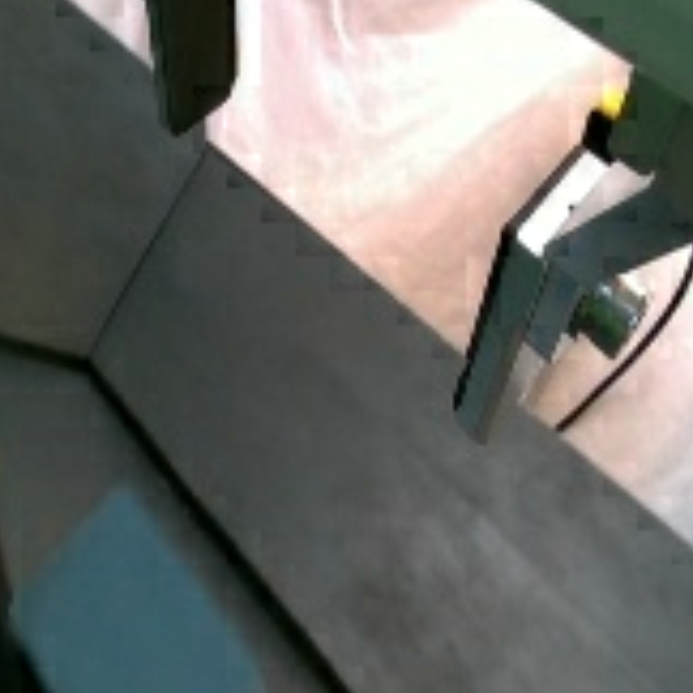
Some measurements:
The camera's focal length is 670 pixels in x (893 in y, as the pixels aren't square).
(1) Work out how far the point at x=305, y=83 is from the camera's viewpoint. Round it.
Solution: 68 cm
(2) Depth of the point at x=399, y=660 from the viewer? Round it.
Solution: 35 cm
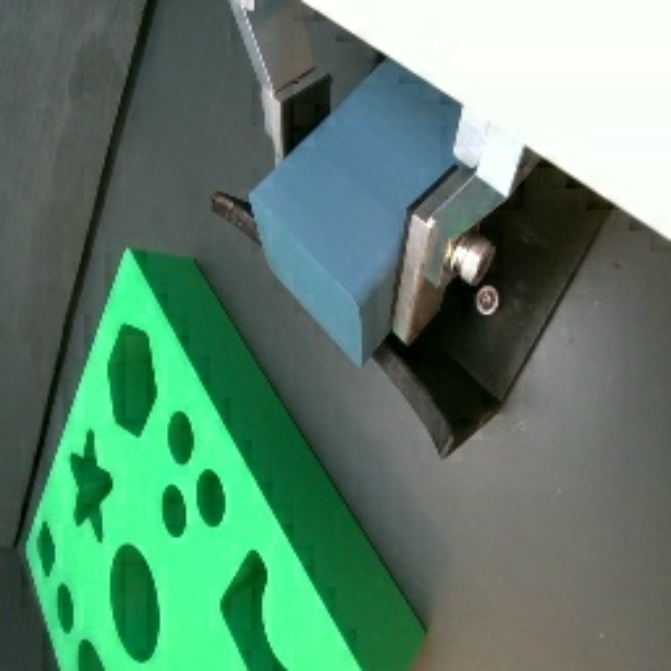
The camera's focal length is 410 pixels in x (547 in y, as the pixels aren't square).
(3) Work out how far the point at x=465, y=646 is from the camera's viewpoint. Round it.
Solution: 19 cm
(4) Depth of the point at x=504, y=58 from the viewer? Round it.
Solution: 7 cm
